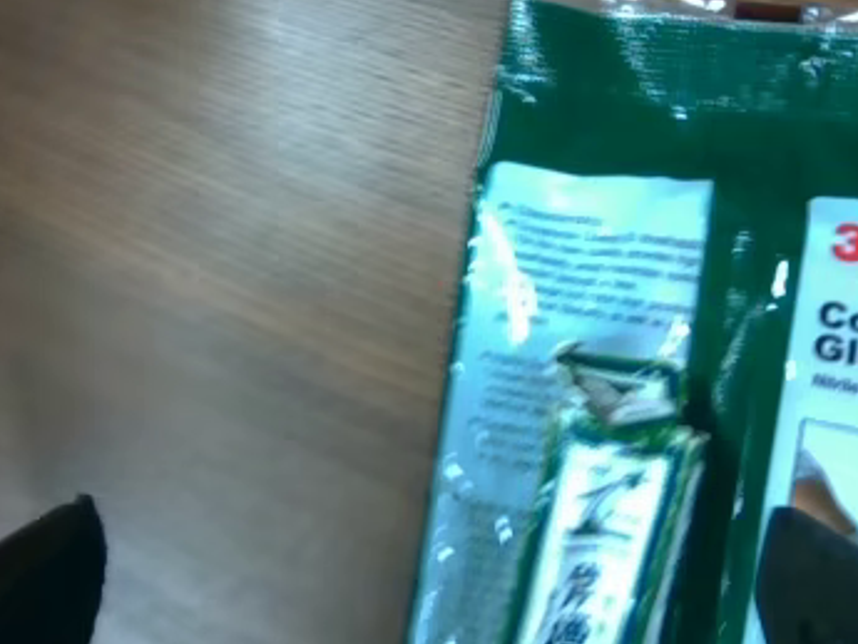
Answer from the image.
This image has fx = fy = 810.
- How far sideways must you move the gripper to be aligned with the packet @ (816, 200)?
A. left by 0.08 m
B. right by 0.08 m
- B. right by 0.08 m
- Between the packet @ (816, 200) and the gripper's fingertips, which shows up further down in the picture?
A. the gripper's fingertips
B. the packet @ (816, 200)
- A. the gripper's fingertips
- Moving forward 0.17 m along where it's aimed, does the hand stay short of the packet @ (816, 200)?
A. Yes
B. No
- B. No
